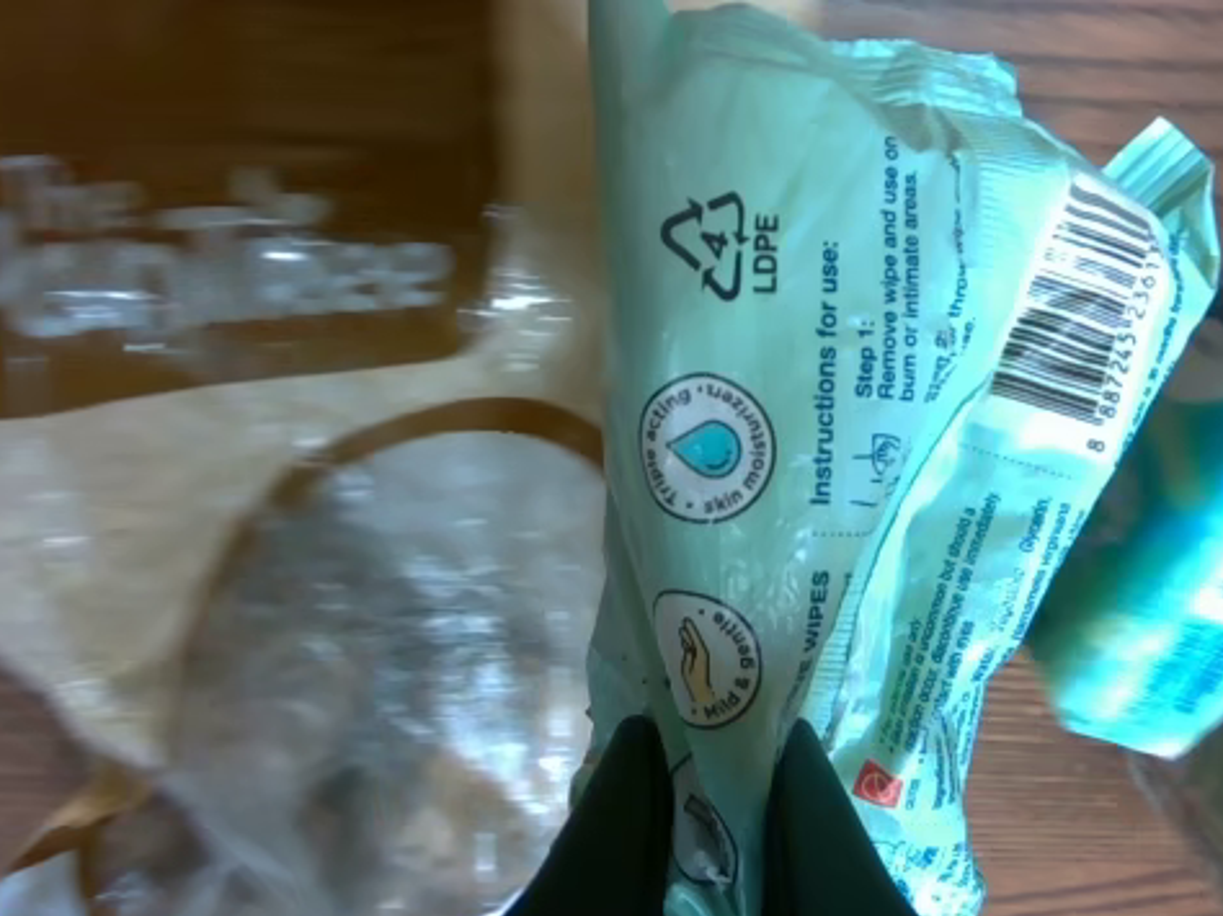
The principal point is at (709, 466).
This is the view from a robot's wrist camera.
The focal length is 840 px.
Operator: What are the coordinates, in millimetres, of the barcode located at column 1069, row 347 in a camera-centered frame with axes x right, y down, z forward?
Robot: (39, -13, 91)
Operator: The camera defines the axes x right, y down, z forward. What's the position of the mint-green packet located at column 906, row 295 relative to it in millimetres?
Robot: (18, -15, 75)
